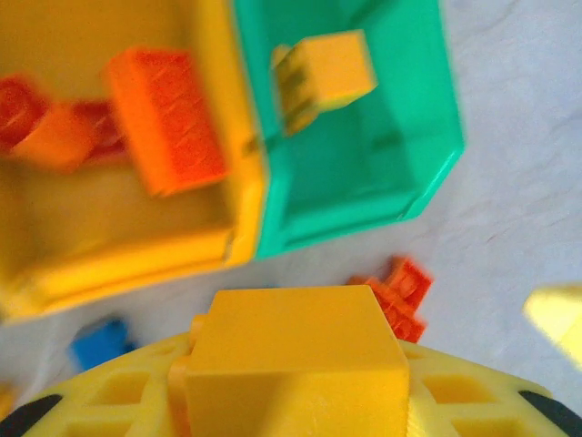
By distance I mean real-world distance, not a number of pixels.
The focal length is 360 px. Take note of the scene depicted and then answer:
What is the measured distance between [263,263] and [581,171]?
1.130 ft

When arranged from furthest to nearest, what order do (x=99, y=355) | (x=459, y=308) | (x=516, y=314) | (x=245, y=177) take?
(x=516, y=314) > (x=459, y=308) > (x=99, y=355) > (x=245, y=177)

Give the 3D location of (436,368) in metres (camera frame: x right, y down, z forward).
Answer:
(0.030, 0.029, 0.070)

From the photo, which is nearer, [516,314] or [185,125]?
[185,125]

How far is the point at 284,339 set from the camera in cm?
6.8

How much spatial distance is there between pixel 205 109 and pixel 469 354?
0.29 meters

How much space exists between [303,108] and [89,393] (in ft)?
0.55

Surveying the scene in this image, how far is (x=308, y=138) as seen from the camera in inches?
9.77

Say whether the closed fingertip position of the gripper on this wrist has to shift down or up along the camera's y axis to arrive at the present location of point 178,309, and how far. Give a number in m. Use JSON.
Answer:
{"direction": "down", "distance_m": 0.021}

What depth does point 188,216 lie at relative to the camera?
0.713 ft

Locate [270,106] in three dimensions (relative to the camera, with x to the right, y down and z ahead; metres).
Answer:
(-0.007, -0.050, 0.158)

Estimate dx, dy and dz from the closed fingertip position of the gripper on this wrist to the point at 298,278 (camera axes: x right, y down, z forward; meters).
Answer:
(0.008, 0.005, 0.156)

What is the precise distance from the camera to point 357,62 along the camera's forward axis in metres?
0.19

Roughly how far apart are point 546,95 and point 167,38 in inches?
13.65

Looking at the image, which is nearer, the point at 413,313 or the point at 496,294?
the point at 413,313

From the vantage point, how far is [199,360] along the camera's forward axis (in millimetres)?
62

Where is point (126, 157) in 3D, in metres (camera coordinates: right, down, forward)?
(-0.084, -0.033, 0.187)

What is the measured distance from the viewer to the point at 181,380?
65 millimetres

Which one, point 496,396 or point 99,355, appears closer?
point 496,396

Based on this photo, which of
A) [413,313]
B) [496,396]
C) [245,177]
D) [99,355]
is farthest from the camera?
[413,313]

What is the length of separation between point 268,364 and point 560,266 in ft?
1.29

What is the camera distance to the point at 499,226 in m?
0.32

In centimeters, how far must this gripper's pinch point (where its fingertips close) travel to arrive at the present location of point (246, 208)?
8.6

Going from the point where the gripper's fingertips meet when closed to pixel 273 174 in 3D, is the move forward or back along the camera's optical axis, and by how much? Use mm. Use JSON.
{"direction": "forward", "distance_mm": 65}

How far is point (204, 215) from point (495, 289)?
0.26m

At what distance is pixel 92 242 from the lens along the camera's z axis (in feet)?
0.65

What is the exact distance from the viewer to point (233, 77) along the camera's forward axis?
153 mm
